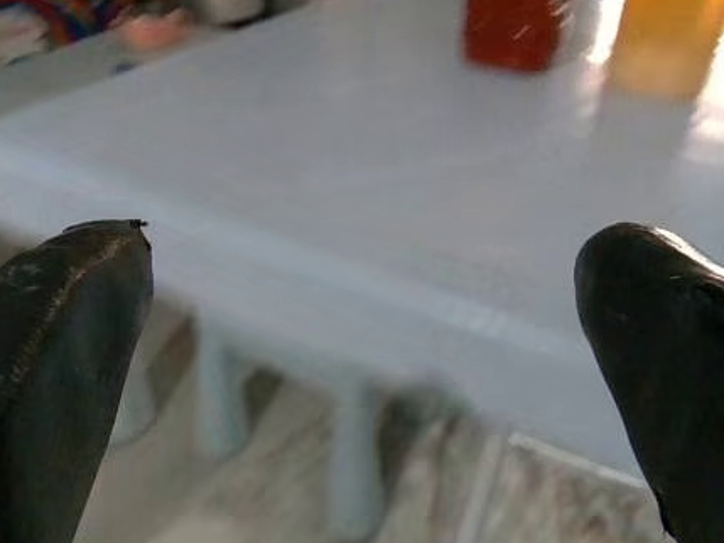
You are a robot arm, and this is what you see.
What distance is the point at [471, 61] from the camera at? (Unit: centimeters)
Around 41.0 cm

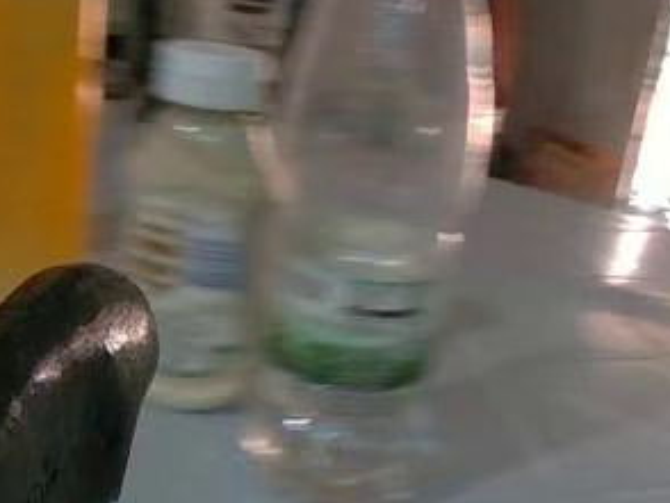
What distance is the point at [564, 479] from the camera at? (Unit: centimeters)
Around 34.1 cm

